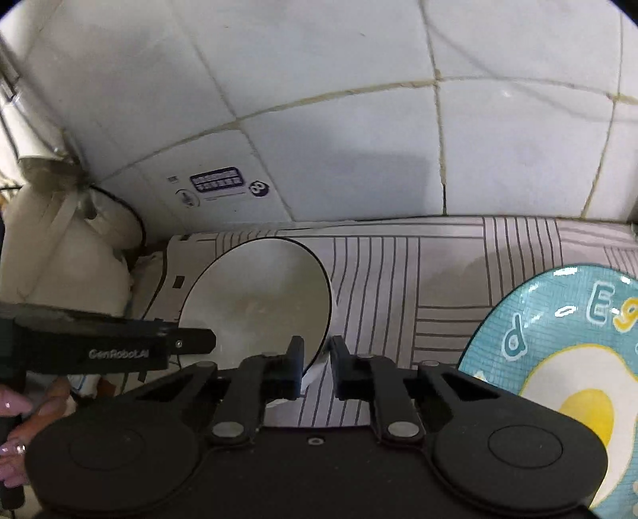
Q1. Please report the distance between the lens and the point at [554, 276].
A1. 0.138 metres

Q2. What's the depth to the point at [479, 267]?
A2. 0.208 metres

Q3. Give the depth of the point at [461, 290] relative to the camera.
A3. 0.204 metres

Q4. How far into the scene is the point at [199, 316], counting from the camera?
A4. 0.189 metres

Q5. From the camera, how far is the point at [389, 285]?
A5. 0.228 metres

Q6. I'd like the distance from the camera to the point at [186, 334].
A6. 0.172 metres

Q7. What's the depth of the point at [559, 254] in this frame?
A7. 0.186 metres

